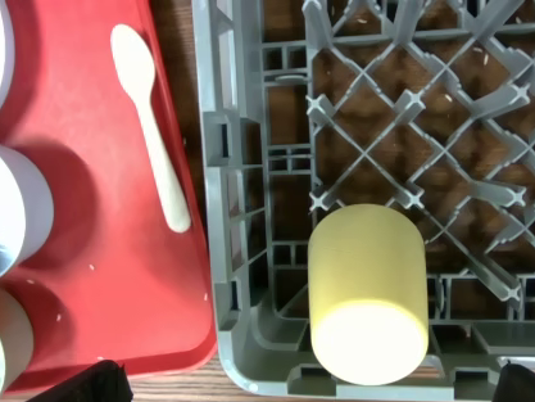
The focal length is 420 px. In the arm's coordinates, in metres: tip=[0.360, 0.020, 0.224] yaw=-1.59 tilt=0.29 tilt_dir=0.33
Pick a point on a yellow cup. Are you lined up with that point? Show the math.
Yellow cup: pixel (367, 294)
Going straight down, the gripper lands at: (333, 264)
Offset right in the picture ≈ 0.016 m
Offset up in the picture ≈ -0.011 m
Picture right, in the arm's axes = (cos(yaw), sin(yaw)) = (cos(-1.59), sin(-1.59)) = (-0.019, -1.000)
Picture up, in the arm's axes = (-sin(yaw), cos(yaw)) = (1.000, -0.019)
Move = offset right × picture right + offset up × picture up = 0.016 × (-0.019, -1.000) + (-0.011) × (1.000, -0.019) = (-0.011, -0.016) m
Target = tip + move = (0.360, 0.020) + (-0.011, -0.016) = (0.349, 0.004) m
Distance to move = √((-0.011)² + (-0.016)²) = 0.019 m
Lined up (within 0.02 m)? 0.019 < 0.02, so yes
